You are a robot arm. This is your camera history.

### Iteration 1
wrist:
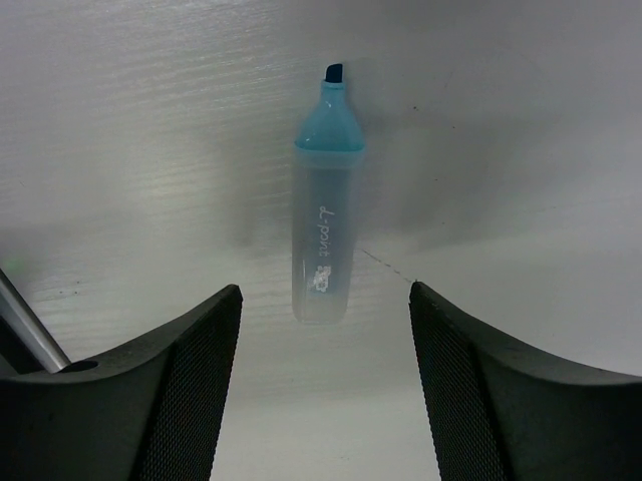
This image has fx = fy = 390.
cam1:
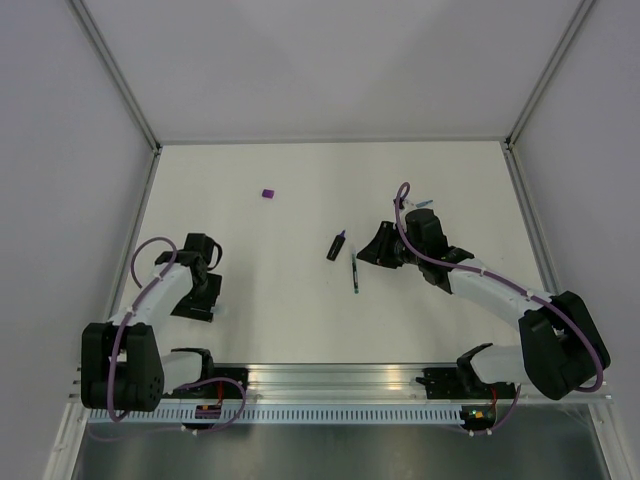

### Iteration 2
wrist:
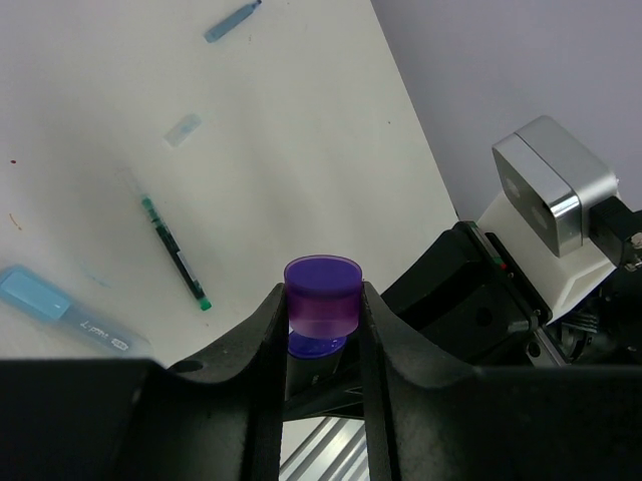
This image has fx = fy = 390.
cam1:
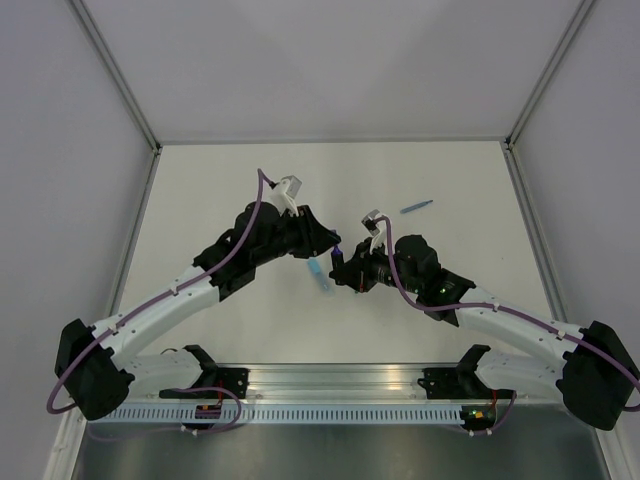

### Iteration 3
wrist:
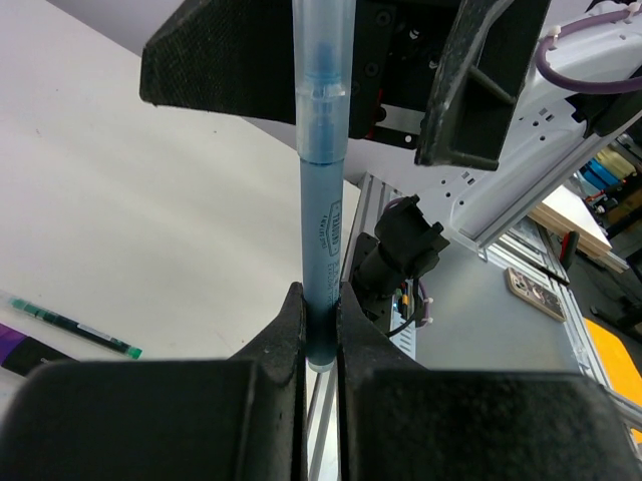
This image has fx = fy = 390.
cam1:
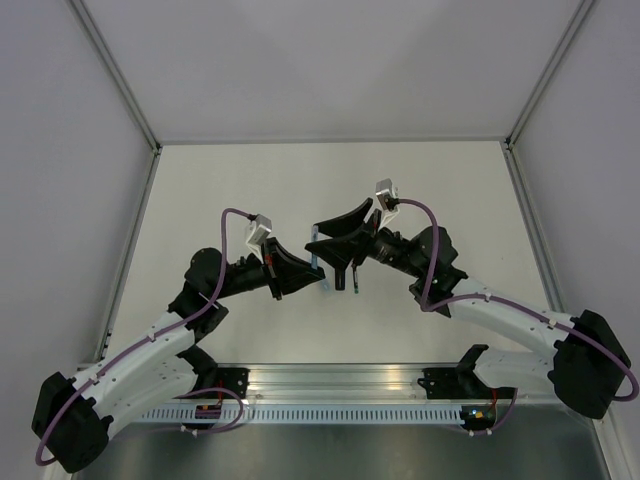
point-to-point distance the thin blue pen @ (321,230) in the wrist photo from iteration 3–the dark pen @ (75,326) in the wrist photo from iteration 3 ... 333mm
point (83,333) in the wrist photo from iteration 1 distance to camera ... 185mm
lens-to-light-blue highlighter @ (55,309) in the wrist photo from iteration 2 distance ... 274mm
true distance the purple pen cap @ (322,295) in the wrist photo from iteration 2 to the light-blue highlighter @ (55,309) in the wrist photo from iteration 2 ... 240mm
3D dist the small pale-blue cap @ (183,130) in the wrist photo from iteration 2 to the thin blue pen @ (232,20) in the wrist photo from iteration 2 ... 157mm
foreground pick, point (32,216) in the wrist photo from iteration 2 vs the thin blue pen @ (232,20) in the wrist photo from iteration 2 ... point (32,216) in the wrist photo from iteration 2
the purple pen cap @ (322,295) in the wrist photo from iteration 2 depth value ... 129mm
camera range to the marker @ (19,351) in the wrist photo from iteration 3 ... 303mm
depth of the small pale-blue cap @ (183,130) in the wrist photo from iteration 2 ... 379mm
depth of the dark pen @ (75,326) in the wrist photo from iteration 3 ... 342mm
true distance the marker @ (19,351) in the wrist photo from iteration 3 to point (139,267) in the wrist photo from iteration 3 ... 136mm
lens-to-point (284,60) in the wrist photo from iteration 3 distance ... 145mm
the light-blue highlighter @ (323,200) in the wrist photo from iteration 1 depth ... 139mm
